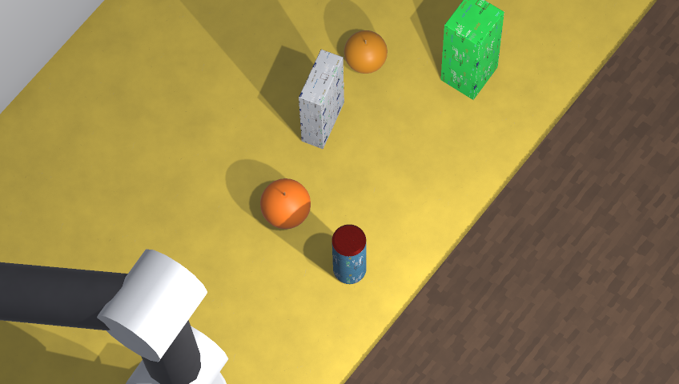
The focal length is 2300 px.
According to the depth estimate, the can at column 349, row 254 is 3.53 metres from the camera.
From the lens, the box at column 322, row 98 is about 3.58 metres away.
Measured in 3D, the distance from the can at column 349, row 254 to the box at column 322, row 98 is 0.25 metres.
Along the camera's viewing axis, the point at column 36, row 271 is 3.19 metres out.
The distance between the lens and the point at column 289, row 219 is 3.63 metres.
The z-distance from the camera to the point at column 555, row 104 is 3.77 metres.
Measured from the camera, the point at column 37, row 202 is 3.71 metres away.
